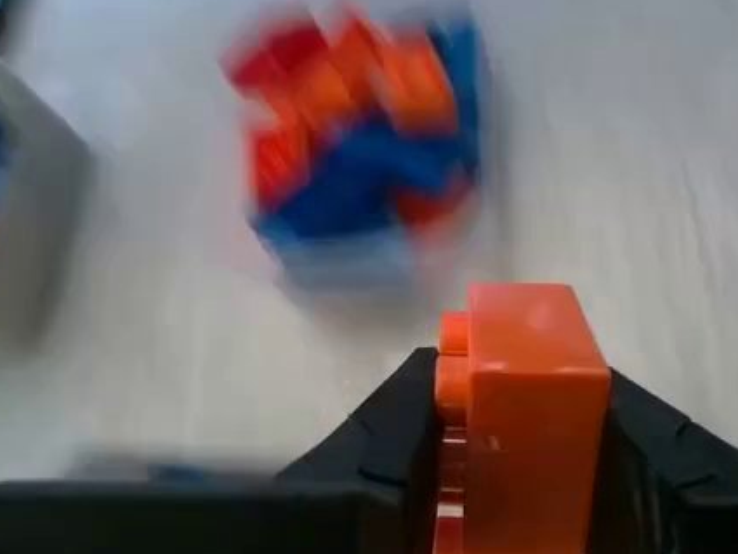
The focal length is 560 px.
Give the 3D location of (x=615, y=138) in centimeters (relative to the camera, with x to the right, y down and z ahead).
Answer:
(13.7, -7.7, 30.0)

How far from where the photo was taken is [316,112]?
30.0cm

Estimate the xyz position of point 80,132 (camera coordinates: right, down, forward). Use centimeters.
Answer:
(-21.9, -11.0, 45.6)

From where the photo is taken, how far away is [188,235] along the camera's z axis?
37.9cm

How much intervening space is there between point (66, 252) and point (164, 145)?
0.327 feet

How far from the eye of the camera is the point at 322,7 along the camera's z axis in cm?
42.1

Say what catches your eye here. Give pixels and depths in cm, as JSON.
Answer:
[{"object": "orange block", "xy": [521, 389], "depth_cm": 7.1}]

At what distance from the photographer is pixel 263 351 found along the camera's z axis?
1.070 ft

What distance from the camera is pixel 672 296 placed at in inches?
10.19

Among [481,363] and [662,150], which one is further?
[662,150]

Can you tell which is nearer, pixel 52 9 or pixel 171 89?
pixel 171 89

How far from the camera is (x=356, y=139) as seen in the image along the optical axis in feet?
0.917

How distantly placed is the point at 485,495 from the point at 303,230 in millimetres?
204

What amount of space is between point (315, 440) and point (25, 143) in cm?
28.1

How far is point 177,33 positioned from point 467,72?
27.6 centimetres

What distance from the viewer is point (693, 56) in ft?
0.992

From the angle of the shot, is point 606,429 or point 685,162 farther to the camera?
point 685,162

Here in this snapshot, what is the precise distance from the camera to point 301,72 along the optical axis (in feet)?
1.017
